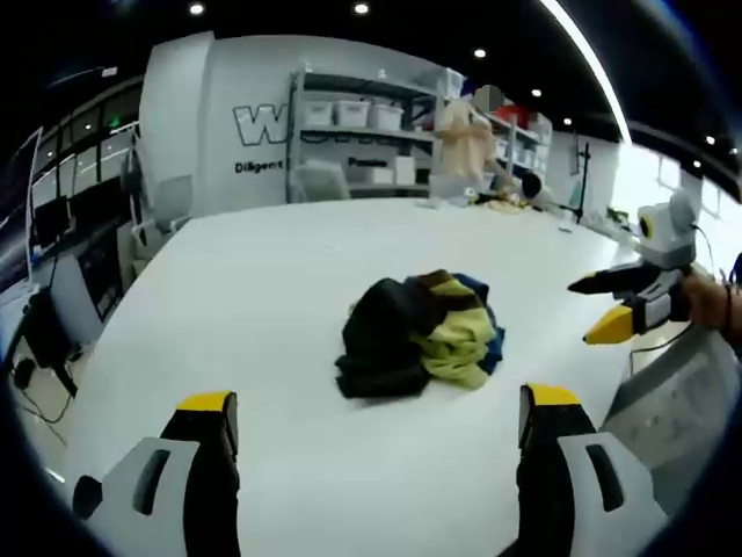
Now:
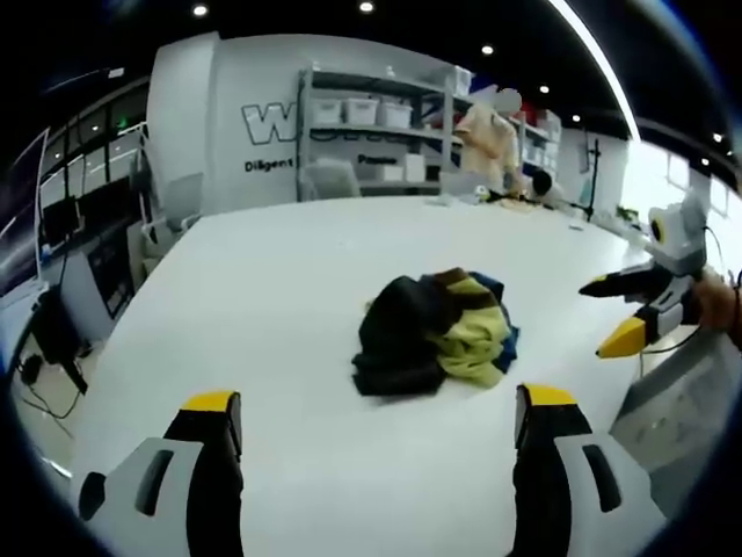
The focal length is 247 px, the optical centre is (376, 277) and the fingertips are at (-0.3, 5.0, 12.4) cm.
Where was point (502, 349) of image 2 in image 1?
[487, 351]
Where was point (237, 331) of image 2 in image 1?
[225, 334]
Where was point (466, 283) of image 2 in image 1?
[450, 285]
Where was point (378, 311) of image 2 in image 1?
[361, 313]
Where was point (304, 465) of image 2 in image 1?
[292, 467]
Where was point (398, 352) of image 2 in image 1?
[382, 353]
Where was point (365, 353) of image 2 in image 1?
[349, 355]
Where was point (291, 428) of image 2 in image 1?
[278, 431]
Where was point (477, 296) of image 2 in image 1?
[461, 298]
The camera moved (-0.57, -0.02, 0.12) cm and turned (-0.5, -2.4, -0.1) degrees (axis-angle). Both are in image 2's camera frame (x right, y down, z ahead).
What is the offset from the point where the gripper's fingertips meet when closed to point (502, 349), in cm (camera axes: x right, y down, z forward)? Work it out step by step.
In image 1: (487, 351)
Lens distortion: too large to triangulate
Estimated depth ≈ 24.4 cm
Right of the camera ≈ 14.2 cm
Down from the camera ≈ 8.1 cm
From the fingertips = (right, down, depth) - fingertips = (14.2, 8.1, 24.4) - (-0.3, 5.0, 12.4) = (14.5, 3.1, 12.0) cm
Would closing now pinch that exact spot? no
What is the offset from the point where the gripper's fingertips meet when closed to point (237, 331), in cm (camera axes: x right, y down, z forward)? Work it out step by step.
In image 1: (225, 334)
Lens distortion: too large to triangulate
Estimated depth ≈ 28.1 cm
Right of the camera ≈ -18.2 cm
Down from the camera ≈ 7.0 cm
From the fingertips = (right, down, depth) - fingertips = (-18.2, 7.0, 28.1) - (-0.3, 5.0, 12.4) = (-17.9, 2.0, 15.7) cm
Would closing now pinch that exact spot? no
